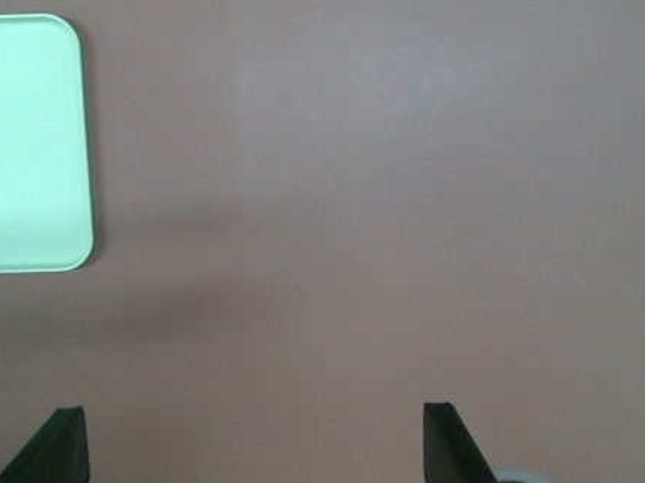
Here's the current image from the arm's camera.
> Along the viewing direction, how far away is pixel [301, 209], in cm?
~60.9 cm
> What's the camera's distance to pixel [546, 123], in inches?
~23.8 in
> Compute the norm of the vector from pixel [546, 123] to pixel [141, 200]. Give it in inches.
~17.1 in
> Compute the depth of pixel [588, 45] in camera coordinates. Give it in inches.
~23.3 in
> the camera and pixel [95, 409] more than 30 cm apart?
yep
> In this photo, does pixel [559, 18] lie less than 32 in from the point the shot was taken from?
yep
